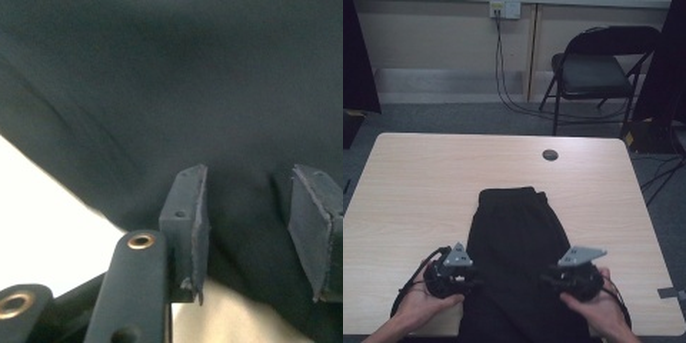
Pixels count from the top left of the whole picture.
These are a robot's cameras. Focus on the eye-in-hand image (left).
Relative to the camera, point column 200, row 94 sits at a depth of 16.9 cm.
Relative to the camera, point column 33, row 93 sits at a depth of 17.8 cm.
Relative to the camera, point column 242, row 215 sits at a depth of 14.1 cm.
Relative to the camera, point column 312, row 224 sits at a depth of 8.4 cm.
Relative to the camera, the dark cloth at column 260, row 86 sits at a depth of 16.6 cm.
